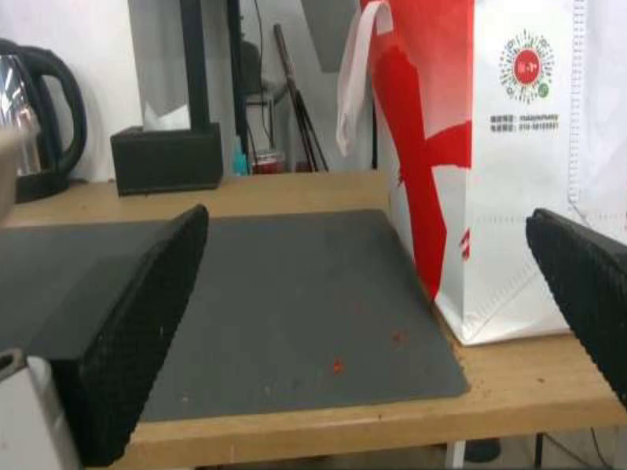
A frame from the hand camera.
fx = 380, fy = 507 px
What's the distance to the small round red logo near (526, 67) from the camera position? Answer: 30.1 centimeters
What's the distance to the spot at (346, 227) from the camera position? Answer: 63.1 centimeters
What's the distance to the spot at (342, 116) from the camera position? Answer: 39.8 centimeters
